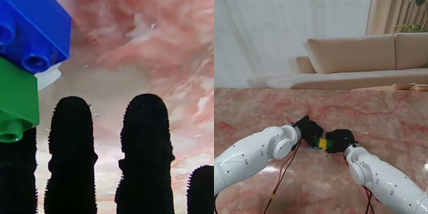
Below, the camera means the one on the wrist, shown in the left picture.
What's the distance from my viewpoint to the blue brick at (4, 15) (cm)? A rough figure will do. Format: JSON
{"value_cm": 9}

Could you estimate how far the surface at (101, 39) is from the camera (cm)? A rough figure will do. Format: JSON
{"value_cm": 13}

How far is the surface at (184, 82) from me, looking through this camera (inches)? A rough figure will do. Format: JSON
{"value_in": 6}

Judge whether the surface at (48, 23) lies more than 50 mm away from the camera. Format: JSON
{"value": true}

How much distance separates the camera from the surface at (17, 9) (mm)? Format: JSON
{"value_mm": 86}

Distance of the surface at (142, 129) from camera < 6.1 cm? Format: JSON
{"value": false}

